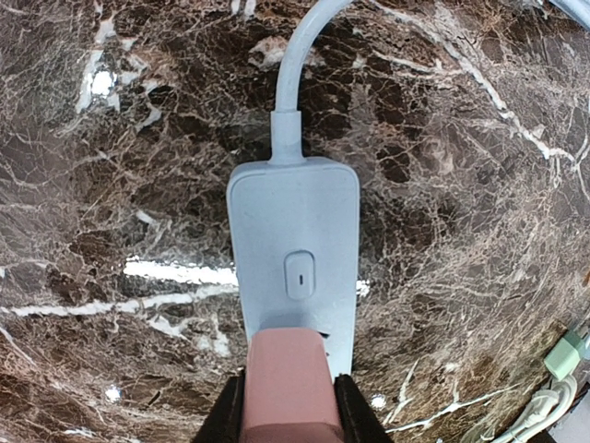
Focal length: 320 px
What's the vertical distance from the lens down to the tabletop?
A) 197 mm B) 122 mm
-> B)
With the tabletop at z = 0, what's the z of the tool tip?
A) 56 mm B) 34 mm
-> A)
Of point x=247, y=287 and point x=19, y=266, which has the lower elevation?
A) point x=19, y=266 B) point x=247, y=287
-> A)
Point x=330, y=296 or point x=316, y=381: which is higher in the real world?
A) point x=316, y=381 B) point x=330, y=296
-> A)
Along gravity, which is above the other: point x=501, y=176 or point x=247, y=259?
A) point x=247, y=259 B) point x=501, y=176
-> A)
